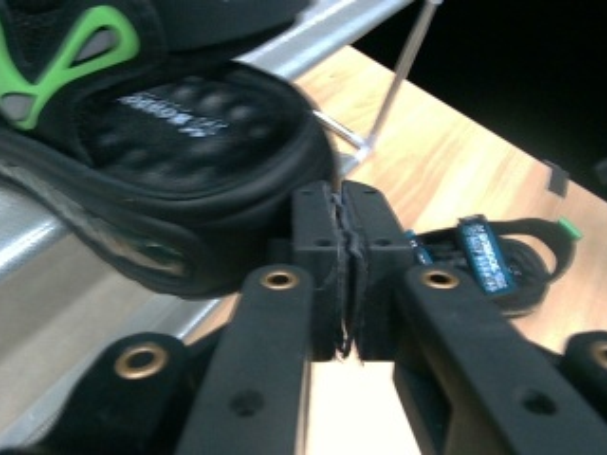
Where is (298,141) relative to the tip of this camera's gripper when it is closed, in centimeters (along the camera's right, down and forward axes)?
(-0.7, -2.0, 1.1)

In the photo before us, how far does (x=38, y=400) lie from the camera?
26.1cm

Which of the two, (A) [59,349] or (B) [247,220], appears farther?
(A) [59,349]

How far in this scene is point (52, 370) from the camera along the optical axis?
0.893 feet

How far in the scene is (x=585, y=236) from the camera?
1.436 ft

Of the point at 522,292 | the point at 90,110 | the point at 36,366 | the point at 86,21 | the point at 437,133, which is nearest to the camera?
the point at 86,21

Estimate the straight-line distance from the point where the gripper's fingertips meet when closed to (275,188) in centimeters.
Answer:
1.4

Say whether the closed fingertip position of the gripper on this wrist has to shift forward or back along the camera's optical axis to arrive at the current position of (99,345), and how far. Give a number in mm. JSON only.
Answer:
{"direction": "forward", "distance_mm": 178}

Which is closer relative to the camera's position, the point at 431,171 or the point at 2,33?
the point at 2,33

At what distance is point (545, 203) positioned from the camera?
45.5cm

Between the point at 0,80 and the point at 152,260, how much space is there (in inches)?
2.22

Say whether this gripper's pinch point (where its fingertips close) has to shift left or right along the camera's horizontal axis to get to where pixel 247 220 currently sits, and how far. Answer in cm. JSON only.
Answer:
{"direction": "left", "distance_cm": 2.0}

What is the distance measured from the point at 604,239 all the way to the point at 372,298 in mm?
470

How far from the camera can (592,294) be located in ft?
1.295

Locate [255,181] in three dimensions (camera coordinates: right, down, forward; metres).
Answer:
(-0.013, -0.012, 0.110)

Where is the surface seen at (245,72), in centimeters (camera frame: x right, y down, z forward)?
(-1.9, -5.1, 13.5)

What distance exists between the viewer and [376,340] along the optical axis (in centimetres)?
9.0

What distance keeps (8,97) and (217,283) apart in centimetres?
7.0

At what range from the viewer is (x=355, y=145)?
44.6 centimetres

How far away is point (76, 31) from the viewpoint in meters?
0.082

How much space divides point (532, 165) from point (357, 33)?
14.17 inches

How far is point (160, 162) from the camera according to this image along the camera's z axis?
0.108 m

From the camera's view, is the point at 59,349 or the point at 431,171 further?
the point at 431,171

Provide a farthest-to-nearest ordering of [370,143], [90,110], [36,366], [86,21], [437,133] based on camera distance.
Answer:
[437,133], [370,143], [36,366], [90,110], [86,21]

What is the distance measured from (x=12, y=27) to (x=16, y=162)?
3.9 cm

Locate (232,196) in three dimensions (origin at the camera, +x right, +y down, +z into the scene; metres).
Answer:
(-0.018, -0.008, 0.106)
